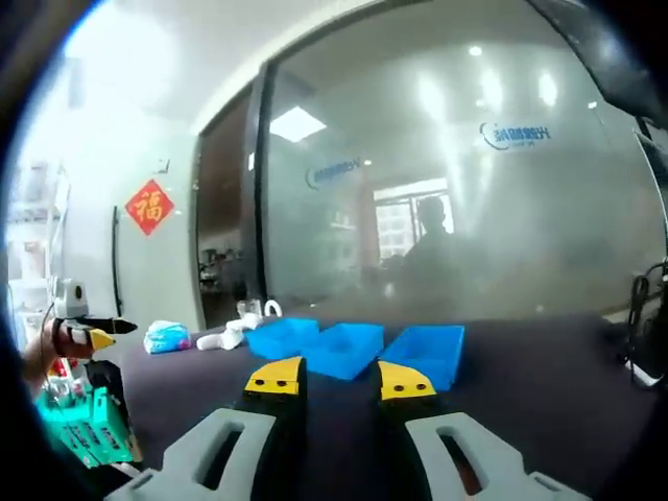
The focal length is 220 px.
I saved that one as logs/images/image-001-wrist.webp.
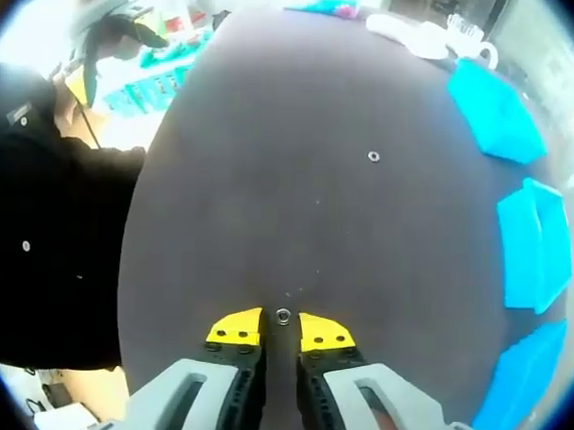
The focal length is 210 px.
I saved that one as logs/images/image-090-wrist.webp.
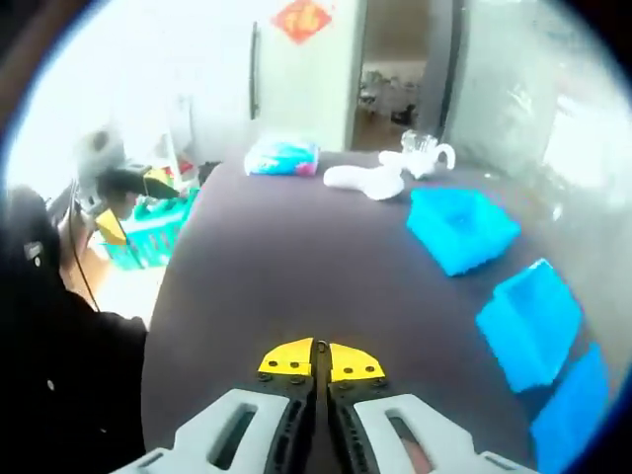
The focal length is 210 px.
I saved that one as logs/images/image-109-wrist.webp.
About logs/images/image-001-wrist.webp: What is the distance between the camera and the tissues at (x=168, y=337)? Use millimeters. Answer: 419
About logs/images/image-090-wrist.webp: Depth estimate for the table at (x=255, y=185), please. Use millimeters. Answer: 145
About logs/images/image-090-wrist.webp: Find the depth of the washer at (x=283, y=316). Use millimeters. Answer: 120
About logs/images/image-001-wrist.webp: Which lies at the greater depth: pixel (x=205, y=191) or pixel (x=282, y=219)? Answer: pixel (x=205, y=191)
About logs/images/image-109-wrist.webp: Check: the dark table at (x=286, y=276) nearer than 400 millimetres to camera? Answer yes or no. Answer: Yes
